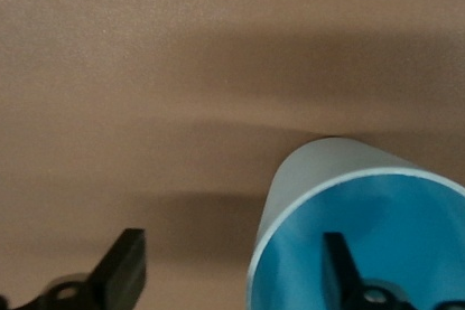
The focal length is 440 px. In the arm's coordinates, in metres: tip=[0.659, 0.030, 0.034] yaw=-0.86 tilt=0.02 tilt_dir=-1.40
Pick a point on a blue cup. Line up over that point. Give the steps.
Blue cup: at (419, 233)
Where the gripper would land: (236, 223)
Offset right in the image ≈ 0.073 m
Offset up in the image ≈ 0.007 m, ignoring height (the point only appears below the landing spot because of the viewpoint)
Image right, in the arm's axes = (cos(yaw), sin(yaw)) = (cos(-0.86), sin(-0.86)) = (0.652, -0.758)
Image up, in the arm's axes = (-sin(yaw), cos(yaw)) = (0.758, 0.652)
Move = offset right * image right + offset up * image up = 0.073 * (0.652, -0.758) + 0.007 * (0.758, 0.652) = (0.053, -0.051) m
Target = tip + move = (0.659, 0.030) + (0.053, -0.051) = (0.712, -0.021) m
Distance to move = sqrt(0.053^2 + (-0.051)^2) = 0.074 m
Already lined up (within 0.02 m)? 0.074 >= 0.02, so no
